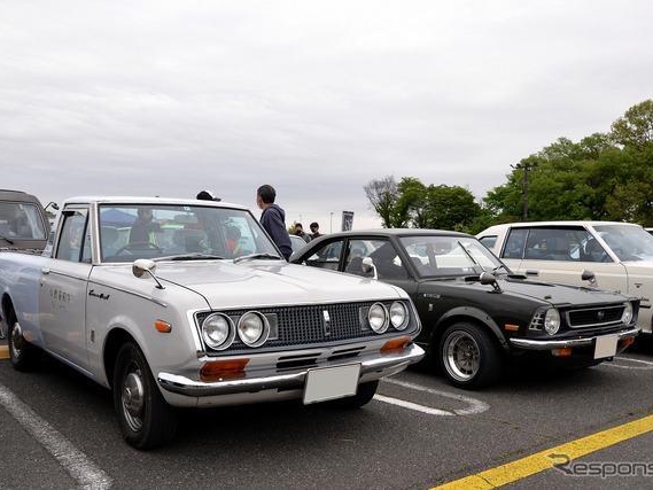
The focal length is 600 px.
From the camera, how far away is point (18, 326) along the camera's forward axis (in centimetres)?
558

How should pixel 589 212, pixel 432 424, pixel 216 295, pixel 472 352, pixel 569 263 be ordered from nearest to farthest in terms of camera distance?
pixel 216 295
pixel 432 424
pixel 472 352
pixel 569 263
pixel 589 212

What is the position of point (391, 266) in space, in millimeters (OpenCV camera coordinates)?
(678, 227, 6176)

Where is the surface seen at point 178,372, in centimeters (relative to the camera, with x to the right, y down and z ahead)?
(-80, 68, 320)

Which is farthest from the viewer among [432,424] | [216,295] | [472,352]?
[472,352]

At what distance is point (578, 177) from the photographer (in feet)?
188

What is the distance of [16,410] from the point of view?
446 cm

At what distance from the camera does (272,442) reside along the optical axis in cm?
382

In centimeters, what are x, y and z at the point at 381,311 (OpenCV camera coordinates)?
(36, 44, 390)

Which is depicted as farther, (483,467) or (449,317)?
(449,317)

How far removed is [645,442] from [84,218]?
4.32 m

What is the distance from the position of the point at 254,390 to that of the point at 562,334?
3.00m

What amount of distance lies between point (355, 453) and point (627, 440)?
1.84 meters

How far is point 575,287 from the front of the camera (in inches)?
232

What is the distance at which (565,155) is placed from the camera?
6597 cm

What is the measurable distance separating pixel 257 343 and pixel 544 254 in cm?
586

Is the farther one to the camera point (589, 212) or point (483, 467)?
point (589, 212)

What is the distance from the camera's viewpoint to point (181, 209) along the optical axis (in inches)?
188

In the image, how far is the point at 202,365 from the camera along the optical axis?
3.12 meters

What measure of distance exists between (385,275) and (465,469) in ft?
9.69

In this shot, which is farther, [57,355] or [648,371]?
[648,371]

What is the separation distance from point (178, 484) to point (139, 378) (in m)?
0.72

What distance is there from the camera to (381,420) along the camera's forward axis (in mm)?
4328
